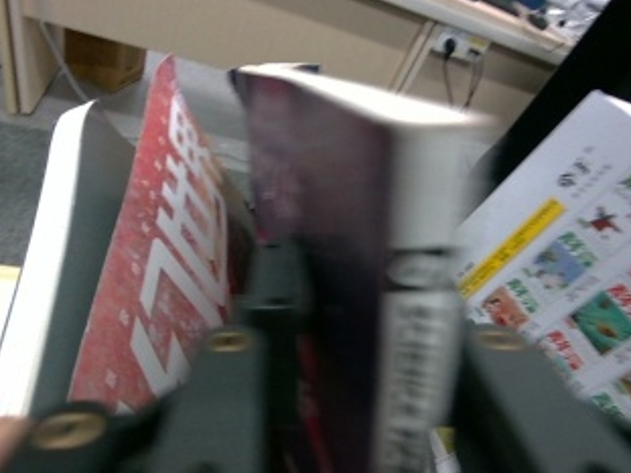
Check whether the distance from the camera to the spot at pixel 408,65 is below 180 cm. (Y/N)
Y.

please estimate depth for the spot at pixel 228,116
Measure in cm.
About 184 cm.

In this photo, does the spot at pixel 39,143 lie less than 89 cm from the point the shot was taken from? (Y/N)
N.

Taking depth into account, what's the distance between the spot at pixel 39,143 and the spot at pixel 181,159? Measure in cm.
About 146 cm.

